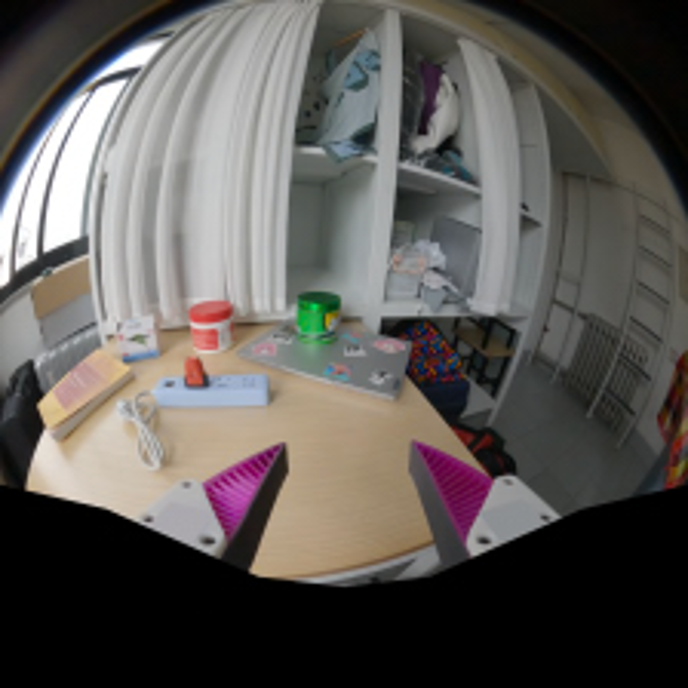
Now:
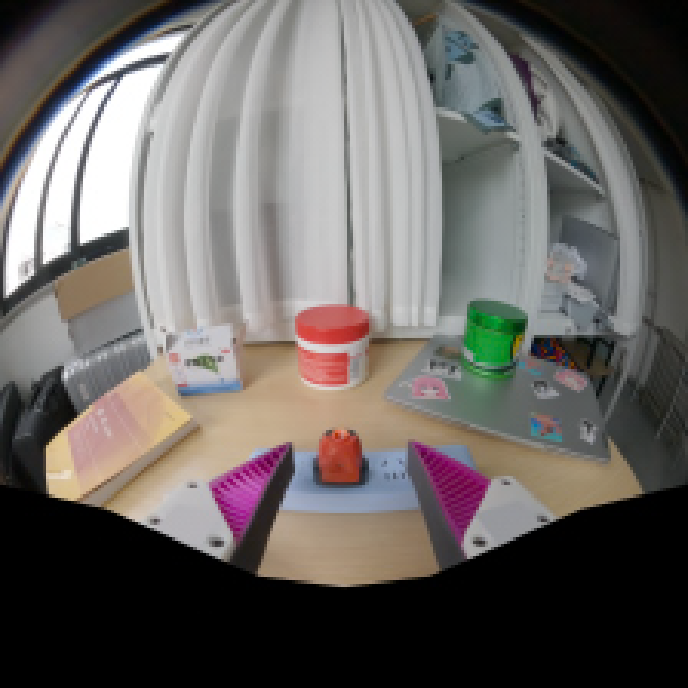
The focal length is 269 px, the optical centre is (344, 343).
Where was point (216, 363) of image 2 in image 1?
[145, 339]
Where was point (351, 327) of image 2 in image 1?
[219, 312]
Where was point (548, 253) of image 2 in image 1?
[392, 251]
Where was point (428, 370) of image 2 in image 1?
[271, 339]
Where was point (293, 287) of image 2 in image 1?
[191, 289]
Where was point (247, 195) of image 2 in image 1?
[163, 230]
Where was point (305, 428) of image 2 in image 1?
hidden
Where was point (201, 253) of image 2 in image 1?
[136, 269]
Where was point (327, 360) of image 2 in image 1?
[205, 334]
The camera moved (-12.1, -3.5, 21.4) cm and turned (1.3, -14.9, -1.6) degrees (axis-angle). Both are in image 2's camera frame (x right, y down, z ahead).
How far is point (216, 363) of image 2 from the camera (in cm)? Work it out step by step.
In image 1: (145, 339)
Lens distortion: too large to triangulate
Depth ~ 32.3 cm
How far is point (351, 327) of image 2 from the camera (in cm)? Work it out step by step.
In image 1: (219, 312)
Lens distortion: too large to triangulate
Depth ~ 31.8 cm
